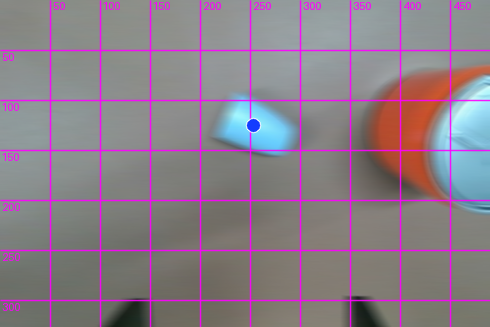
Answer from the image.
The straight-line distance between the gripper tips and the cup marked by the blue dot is 37.6 centimeters.
